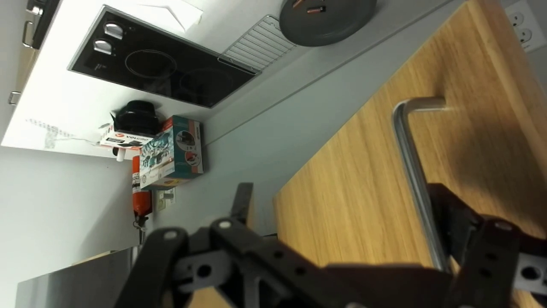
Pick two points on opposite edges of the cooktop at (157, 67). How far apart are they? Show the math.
True span: about 48.1 cm
Edge pixels: (86, 37), (226, 97)
Apparent span = sqrt((226 - 86)^2 + (97 - 37)^2) = 152 px
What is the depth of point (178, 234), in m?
0.109
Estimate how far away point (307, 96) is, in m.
1.001
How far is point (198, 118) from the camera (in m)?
1.319
